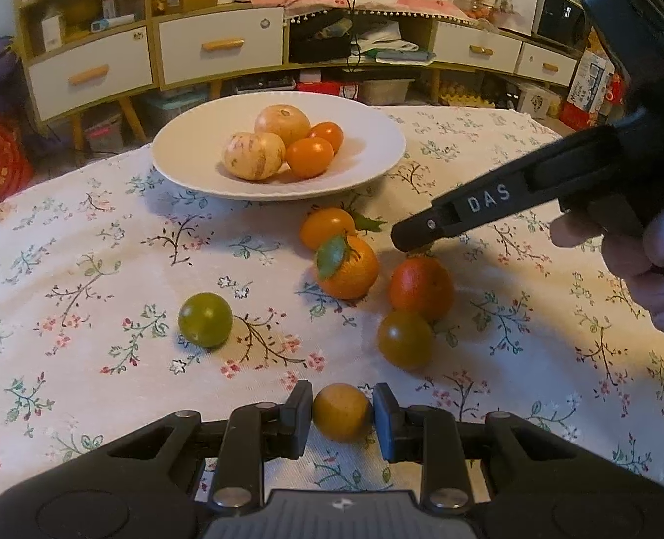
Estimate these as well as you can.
<question>If I'm looking through this camera, how far away is the spot at pixel <557, 518>?
(A) 2.4 cm
(B) 4.3 cm</question>
<answer>(B) 4.3 cm</answer>
<question>When you look at this photo, can you tell me which of the two, the spot at pixel <303, 149> or the spot at pixel <225, 325>, is positioned farther away from the camera that took it?
(A) the spot at pixel <303, 149>
(B) the spot at pixel <225, 325></question>
<answer>(A) the spot at pixel <303, 149></answer>
<question>Tell me how far into the scene the spot at pixel <308, 499> sits, measured from the camera.
(A) 5.7 cm
(B) 1.3 cm
(C) 2.7 cm</question>
<answer>(A) 5.7 cm</answer>
<question>How far does the spot at pixel <231, 288> lie from the point of view of this shot?
(A) 21.9 cm
(B) 37.9 cm
(C) 65.7 cm
(D) 114.0 cm</question>
<answer>(A) 21.9 cm</answer>
<question>Find the distance between the spot at pixel <538, 37> and the camera.
(A) 117.4 cm
(B) 53.5 cm
(C) 257.7 cm
(D) 565.9 cm</question>
<answer>(A) 117.4 cm</answer>
<question>Give me the range from the camera to the spot at pixel <161, 249>.
(A) 12.9 cm
(B) 23.5 cm</question>
<answer>(B) 23.5 cm</answer>
